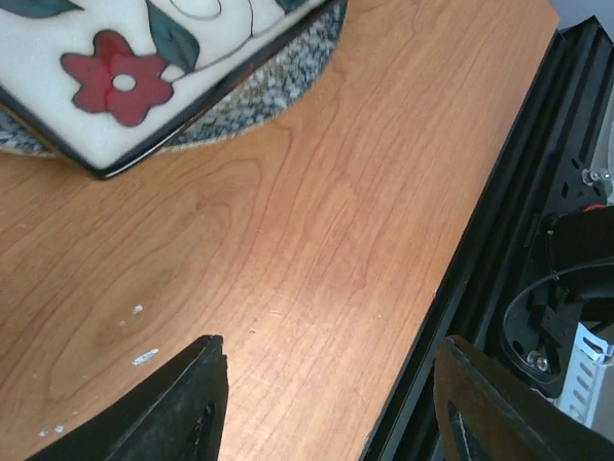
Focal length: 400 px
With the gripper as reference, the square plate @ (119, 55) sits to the left.
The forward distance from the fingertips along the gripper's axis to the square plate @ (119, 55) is 9.9 cm.
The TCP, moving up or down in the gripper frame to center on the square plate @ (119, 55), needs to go 6.3 cm up.
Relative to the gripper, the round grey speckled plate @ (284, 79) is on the left.
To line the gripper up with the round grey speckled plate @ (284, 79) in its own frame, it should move 2.6 cm left and 4.7 cm up.
